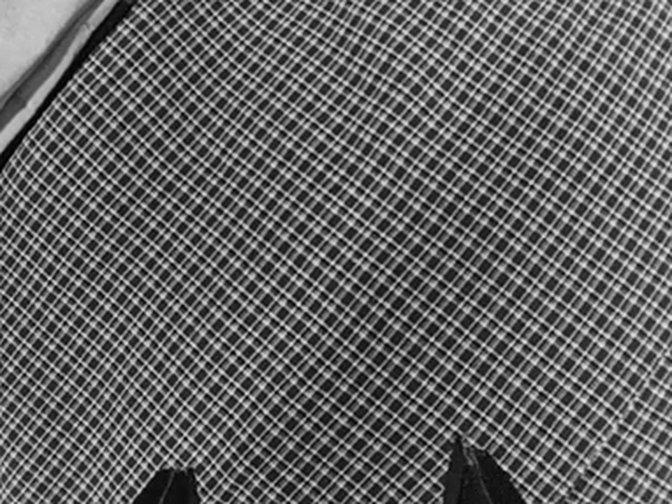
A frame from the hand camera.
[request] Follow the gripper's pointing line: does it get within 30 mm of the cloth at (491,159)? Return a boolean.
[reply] False
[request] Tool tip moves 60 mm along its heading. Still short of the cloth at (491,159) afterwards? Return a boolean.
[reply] True
